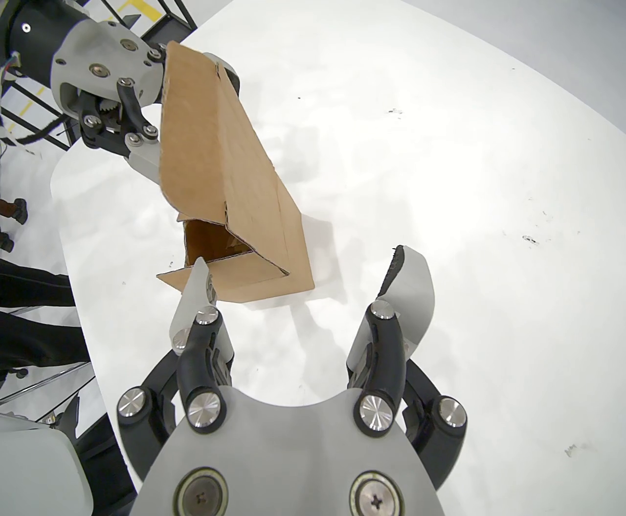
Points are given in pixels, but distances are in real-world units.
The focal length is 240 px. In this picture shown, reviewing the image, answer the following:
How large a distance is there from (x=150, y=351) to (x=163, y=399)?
22.7 cm

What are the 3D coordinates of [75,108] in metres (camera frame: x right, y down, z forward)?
(-0.148, -0.094, 0.145)

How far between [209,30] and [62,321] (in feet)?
4.704

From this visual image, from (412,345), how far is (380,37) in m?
0.358

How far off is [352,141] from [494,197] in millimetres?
145

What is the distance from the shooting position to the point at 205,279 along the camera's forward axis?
10.8cm

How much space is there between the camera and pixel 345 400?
0.061 m

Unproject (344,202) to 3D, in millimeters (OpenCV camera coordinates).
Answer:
(42, -49, 235)

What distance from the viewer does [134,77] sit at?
152 mm

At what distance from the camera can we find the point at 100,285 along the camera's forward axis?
30.0 cm

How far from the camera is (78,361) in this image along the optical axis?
0.757 meters

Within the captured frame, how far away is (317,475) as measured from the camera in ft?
0.160

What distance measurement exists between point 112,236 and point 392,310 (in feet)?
1.224

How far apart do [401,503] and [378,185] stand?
22.6 cm

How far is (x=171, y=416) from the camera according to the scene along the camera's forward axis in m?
0.074

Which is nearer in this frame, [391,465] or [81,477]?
[391,465]

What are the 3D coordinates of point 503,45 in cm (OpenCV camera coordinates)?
(22.3, -22.6, 22.5)

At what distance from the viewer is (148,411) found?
0.068 metres

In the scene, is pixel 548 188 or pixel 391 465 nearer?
pixel 391 465

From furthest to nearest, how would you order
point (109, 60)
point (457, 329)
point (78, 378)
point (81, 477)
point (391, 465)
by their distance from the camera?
point (78, 378) → point (81, 477) → point (457, 329) → point (109, 60) → point (391, 465)

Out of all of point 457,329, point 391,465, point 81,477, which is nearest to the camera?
point 391,465

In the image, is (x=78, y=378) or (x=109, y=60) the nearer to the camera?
(x=109, y=60)

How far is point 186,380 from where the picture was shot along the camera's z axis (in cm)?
6.7
